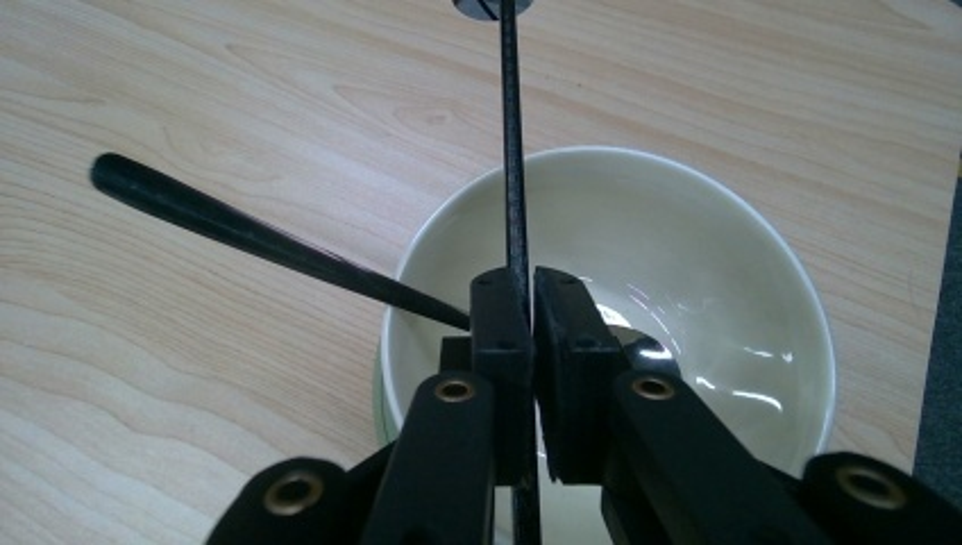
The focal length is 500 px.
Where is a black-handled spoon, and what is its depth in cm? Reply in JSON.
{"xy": [128, 180], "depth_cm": 10.1}
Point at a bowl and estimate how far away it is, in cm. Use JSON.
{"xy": [686, 266], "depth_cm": 17.2}
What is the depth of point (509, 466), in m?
0.08
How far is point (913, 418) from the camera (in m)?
0.19
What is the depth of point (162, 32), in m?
0.29
